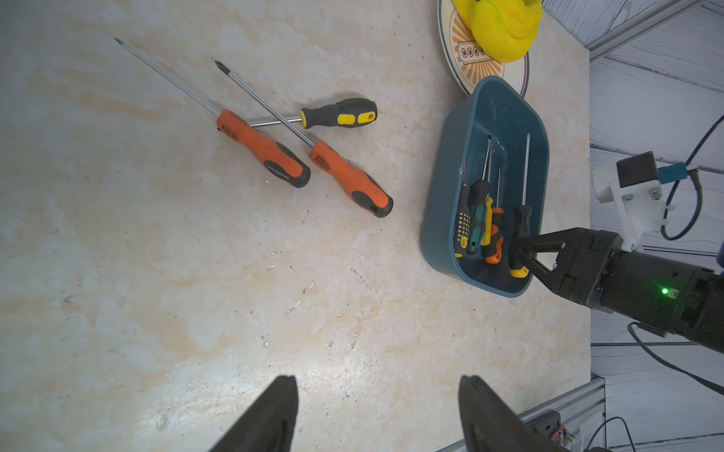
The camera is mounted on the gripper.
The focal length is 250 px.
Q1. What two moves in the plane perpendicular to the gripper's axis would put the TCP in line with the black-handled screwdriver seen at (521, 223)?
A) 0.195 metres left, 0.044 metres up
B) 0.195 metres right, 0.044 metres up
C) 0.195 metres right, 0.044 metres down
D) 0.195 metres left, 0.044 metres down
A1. C) 0.195 metres right, 0.044 metres down

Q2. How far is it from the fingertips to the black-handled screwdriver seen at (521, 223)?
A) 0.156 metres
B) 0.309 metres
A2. B) 0.309 metres

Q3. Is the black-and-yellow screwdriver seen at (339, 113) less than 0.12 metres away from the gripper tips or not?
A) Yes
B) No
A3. B) No

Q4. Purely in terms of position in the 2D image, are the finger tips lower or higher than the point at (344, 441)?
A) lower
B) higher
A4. B) higher

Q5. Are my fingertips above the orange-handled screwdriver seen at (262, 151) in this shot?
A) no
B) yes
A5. A) no

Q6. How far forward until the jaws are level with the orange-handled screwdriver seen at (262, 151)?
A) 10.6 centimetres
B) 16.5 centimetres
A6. B) 16.5 centimetres

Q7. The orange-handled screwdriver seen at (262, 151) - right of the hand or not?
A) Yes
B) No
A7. B) No

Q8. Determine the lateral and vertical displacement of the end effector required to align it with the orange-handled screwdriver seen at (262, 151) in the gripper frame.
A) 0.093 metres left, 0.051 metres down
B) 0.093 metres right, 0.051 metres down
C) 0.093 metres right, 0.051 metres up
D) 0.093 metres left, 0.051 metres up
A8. D) 0.093 metres left, 0.051 metres up

